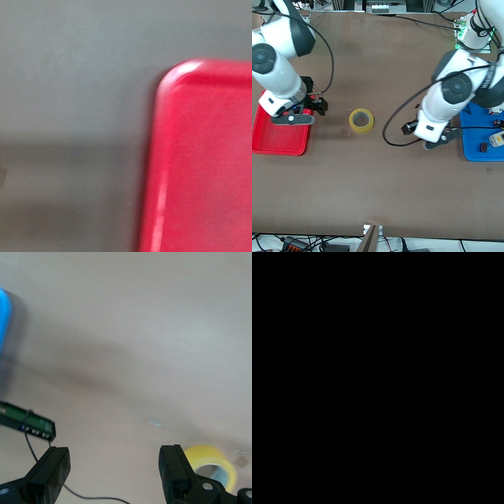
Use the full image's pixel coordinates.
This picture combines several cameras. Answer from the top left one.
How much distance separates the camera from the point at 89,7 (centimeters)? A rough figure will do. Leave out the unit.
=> 38
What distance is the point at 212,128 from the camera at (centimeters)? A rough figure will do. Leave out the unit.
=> 41
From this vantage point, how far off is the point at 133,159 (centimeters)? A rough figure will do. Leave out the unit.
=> 40
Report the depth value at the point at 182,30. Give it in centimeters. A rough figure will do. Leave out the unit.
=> 40
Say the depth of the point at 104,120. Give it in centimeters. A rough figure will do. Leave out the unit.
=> 39
